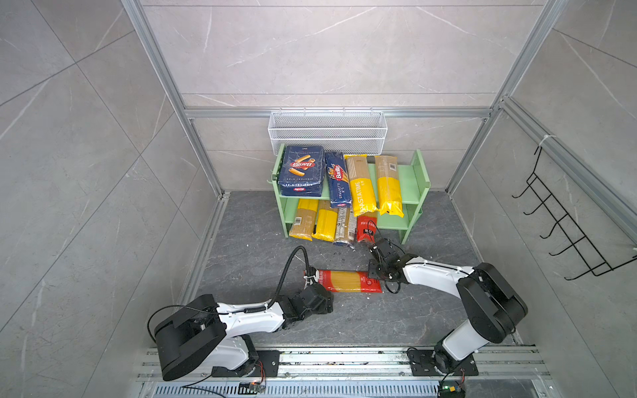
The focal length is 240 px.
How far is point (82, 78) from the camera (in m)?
0.57
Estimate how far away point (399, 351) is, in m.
0.79
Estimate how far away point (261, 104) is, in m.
0.92
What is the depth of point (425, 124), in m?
0.99
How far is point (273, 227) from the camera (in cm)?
109.3
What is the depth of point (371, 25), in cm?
72.6
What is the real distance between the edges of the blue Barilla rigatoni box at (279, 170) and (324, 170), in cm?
15.4
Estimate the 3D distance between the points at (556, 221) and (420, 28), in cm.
70.3
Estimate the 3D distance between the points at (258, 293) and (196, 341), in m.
0.48
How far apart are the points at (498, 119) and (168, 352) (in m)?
1.24
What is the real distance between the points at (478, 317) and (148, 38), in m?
1.15
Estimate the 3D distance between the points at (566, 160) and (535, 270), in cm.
35.2
